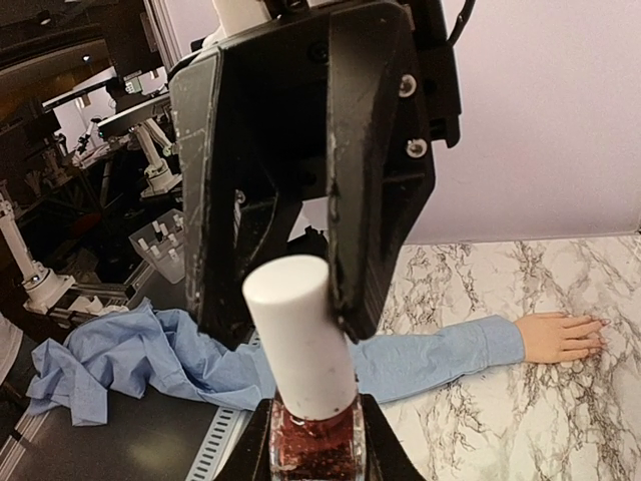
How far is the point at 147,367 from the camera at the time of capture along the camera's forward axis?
0.49m

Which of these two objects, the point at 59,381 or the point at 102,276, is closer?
the point at 59,381

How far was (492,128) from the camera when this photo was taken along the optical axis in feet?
1.88

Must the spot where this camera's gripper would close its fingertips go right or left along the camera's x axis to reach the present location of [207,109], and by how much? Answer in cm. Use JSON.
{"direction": "left", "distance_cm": 2.8}

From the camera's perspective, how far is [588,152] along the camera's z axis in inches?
20.77

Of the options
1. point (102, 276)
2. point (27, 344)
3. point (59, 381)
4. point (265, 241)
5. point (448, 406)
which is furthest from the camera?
point (102, 276)

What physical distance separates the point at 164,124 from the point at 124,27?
20.44 inches

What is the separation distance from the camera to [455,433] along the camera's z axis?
0.35 metres

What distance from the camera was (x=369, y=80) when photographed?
68 mm

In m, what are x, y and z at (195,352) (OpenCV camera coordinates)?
(-0.175, 0.173, 0.485)

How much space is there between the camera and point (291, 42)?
91 mm

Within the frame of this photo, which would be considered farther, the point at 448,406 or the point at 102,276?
the point at 102,276

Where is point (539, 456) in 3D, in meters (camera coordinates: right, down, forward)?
(0.266, 0.255, 0.286)

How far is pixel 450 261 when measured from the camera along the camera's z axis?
0.62 meters

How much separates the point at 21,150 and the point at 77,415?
10.066 ft

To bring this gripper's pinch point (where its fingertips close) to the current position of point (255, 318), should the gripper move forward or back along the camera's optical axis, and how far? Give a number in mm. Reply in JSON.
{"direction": "back", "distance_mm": 31}

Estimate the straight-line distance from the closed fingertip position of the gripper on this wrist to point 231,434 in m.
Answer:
0.41

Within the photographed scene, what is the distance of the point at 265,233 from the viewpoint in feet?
0.34

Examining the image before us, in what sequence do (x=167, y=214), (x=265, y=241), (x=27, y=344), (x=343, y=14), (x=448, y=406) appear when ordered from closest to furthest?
(x=343, y=14) < (x=265, y=241) < (x=448, y=406) < (x=27, y=344) < (x=167, y=214)

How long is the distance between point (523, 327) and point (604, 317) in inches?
6.62

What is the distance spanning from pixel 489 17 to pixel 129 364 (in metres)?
0.84

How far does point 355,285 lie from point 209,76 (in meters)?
0.07

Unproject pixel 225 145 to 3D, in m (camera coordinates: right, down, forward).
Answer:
(-0.022, -0.023, 0.084)

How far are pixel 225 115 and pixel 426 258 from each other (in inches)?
24.02

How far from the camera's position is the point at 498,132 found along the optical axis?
0.57 meters

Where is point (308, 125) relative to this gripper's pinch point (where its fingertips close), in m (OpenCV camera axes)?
(-0.002, -0.090, 0.022)

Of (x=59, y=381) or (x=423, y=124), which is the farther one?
(x=59, y=381)
